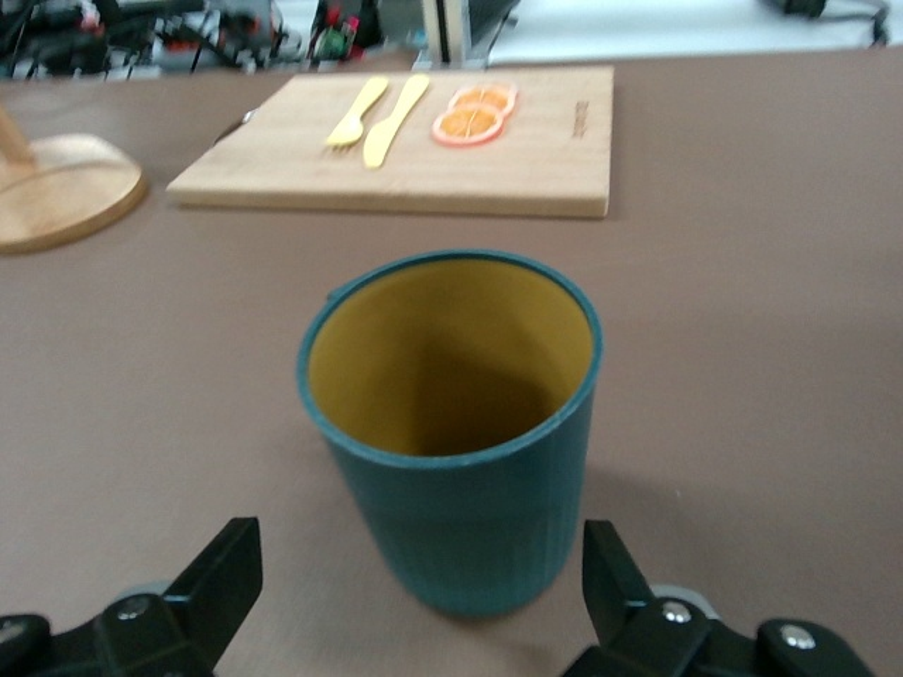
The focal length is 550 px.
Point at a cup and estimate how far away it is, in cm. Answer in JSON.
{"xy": [459, 466], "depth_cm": 11.9}
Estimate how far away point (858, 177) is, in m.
0.36
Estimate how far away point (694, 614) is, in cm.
10.3
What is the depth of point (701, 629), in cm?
10.0
